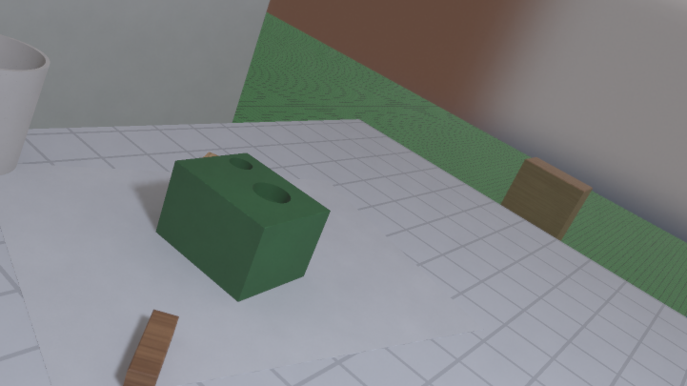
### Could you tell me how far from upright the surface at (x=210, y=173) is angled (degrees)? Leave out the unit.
90

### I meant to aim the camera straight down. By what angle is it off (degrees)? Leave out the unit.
68

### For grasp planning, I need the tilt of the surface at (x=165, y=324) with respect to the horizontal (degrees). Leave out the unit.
0

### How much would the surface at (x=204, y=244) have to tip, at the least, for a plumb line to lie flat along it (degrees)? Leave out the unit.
0

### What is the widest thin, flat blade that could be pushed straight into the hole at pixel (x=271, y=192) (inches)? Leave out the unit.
1.3

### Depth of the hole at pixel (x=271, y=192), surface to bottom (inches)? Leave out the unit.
0.5

